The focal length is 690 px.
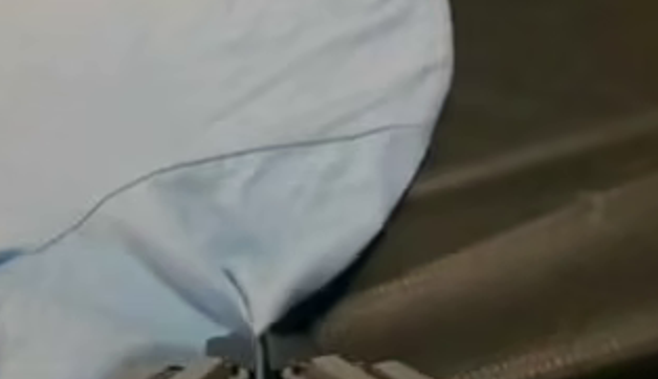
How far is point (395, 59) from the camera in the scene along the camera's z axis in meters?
0.33

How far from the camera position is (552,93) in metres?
0.30

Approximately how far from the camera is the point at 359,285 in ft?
0.82

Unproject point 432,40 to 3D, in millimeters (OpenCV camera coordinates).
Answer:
(47, -70, 335)

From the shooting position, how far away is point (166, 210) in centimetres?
27.7

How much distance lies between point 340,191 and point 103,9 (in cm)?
22.1

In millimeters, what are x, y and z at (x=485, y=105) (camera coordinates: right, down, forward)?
(64, -35, 303)

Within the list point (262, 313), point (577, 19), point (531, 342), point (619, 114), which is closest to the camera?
point (531, 342)

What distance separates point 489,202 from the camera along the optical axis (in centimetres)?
26.8

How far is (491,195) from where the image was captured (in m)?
0.27

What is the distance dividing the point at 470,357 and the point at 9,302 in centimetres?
17.3

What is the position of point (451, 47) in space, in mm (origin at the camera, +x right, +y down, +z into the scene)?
(55, -66, 330)

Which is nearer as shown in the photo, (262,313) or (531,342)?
(531,342)

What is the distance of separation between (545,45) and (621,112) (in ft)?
0.17

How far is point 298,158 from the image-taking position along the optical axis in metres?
0.29

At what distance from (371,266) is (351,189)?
36 mm

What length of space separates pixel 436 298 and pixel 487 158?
69mm

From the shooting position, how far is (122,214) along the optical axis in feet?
0.91

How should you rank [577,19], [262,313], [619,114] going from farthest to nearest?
1. [577,19]
2. [619,114]
3. [262,313]

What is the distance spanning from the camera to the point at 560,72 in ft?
1.02

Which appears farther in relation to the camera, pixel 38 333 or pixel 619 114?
pixel 619 114

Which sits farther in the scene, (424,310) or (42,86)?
(42,86)

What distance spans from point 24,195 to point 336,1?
18.9 cm
